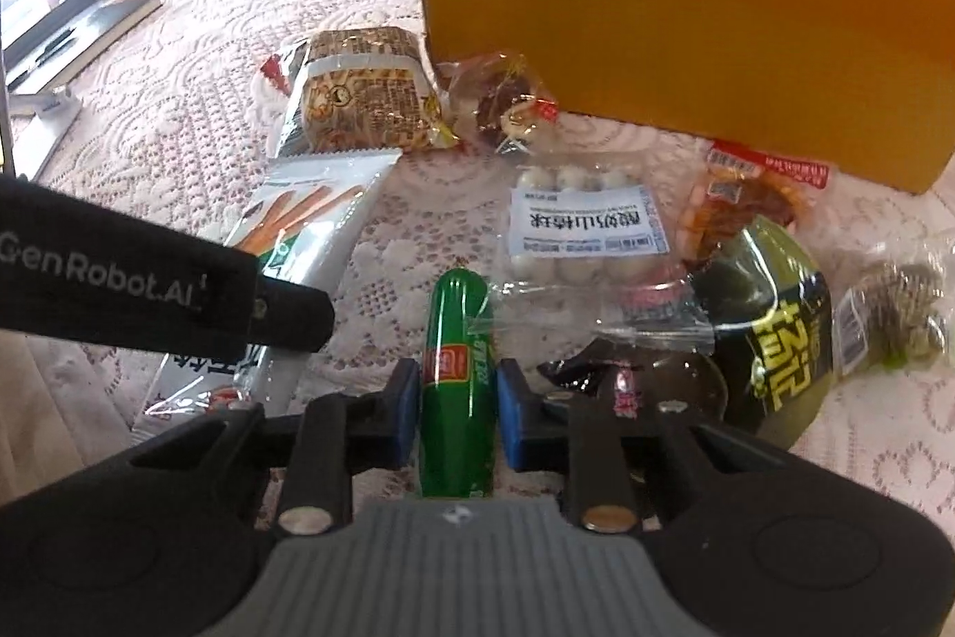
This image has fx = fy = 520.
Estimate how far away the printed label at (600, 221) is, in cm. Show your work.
Real size: about 5.2 cm
Edge pixels: (509, 223), (660, 221)
Size in the image = sqrt((660 - 509)^2 + (223 - 221)^2) = 151 px
Depth = focal length * real size / size in the image = 520 * 5.2 / 151 = 17.9 cm
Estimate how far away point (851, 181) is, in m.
0.214
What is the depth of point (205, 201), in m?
0.240
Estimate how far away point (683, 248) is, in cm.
19.2
